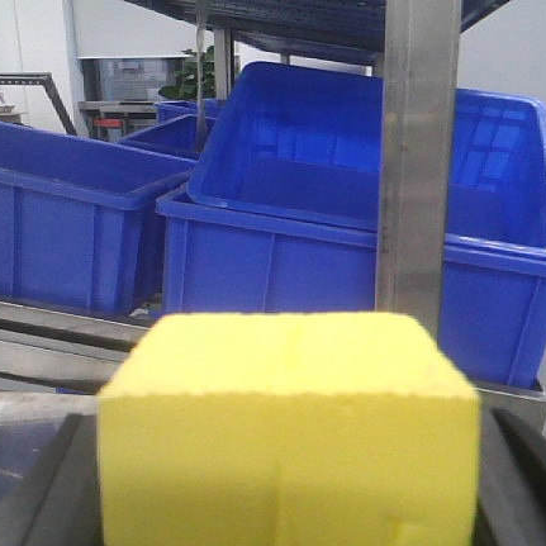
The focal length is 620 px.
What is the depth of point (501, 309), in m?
0.659
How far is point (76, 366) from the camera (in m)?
0.684
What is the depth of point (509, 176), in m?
0.884
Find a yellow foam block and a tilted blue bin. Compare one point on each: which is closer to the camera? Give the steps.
Yellow foam block: at (288, 468), depth ≈ 7.8 cm
Tilted blue bin: at (298, 139), depth ≈ 93.0 cm
Comparison: 7.8 < 93.0
Answer: yellow foam block
